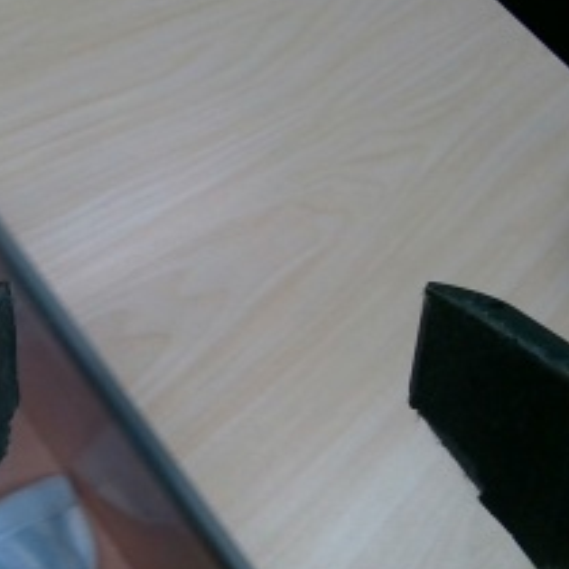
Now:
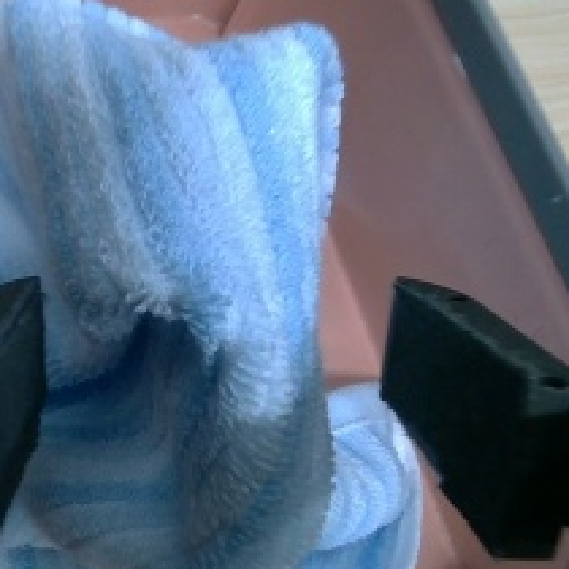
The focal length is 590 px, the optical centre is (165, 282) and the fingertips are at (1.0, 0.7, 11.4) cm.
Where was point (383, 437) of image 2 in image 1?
[50, 539]
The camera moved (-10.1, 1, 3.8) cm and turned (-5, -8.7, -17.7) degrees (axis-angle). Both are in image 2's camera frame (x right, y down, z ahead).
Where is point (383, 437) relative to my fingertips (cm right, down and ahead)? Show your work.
In image 1: (50, 539)
Lens distortion: small
Corrected for the turn = (50, 539) rotated by (5, 8.7, 17.7) degrees = (81, 444)
Disparity in x = 81 - 383 = -302 px
Pixels from centre = 81 - 165 = -84 px
Depth = (focal length * move right - pixels from centre * move ahead) / disparity = (590 * (-10.1) - (-84) * 3.8) / (-302) = (-5959 - (-319.2)) / (-302) = -5639.8 / (-302) = 18.7 cm
Right of the camera = (x - centre x) * depth / focal length = (383 - 165) * 18.7 / 590 = 6.9 cm
Down from the camera = (y - centre y) * depth / focal length = (437 - 282) * 18.7 / 590 = 4.9 cm
From the fingertips = (right, down, depth) - fingertips = (6.9, 4.9, 18.7) - (1.0, 0.7, 11.4) = (5.9, 4.2, 7.3) cm
Between the fingers? no
